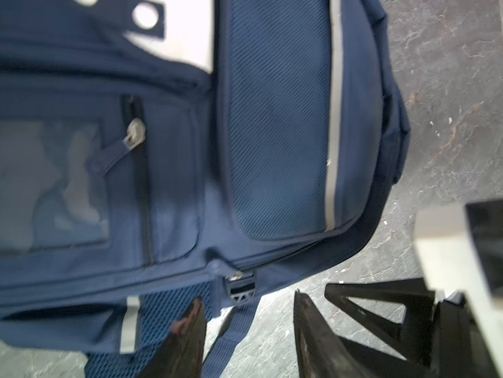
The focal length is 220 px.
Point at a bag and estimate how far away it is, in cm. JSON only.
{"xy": [159, 169], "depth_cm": 15.7}
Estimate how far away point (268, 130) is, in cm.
18.2
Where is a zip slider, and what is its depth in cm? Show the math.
Position in the image: (103, 160)
Opposite edges: (90, 173), (144, 124)
Apparent size = sqrt((144 - 90)**2 + (173 - 124)**2) = 73 px
Actual size ~ 4.7 cm
Depth = focal length * actual size / apparent size = 220 * 4.7 / 73 = 14.2 cm
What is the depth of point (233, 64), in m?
0.165
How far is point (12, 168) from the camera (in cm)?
13.7
